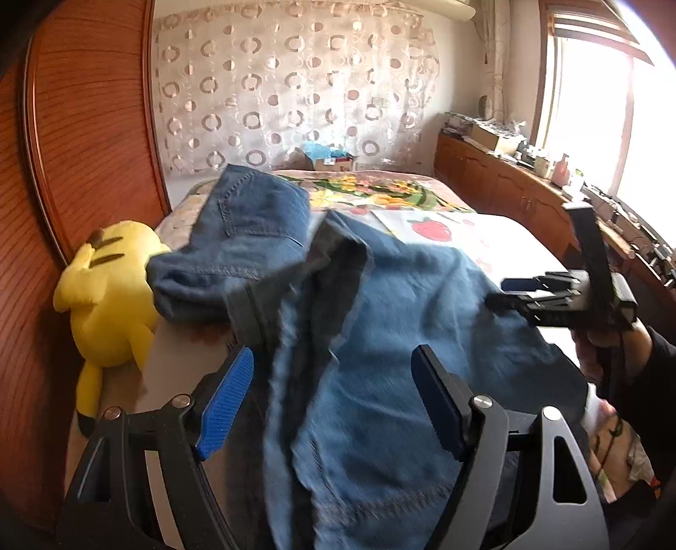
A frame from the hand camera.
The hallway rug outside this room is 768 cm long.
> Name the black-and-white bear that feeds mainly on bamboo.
The giant panda
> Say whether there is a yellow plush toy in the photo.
Yes, there is a yellow plush toy on the left.
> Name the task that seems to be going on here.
Handling or folding clothes
> Which is at less depth: the yellow plush toy at 109,297 or the wooden cabinet at 508,189?
The yellow plush toy
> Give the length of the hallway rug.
768 cm
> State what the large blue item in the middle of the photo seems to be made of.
It seems to be made of denim.
> Report the depth value at the spot at 254,227.
0.310 m
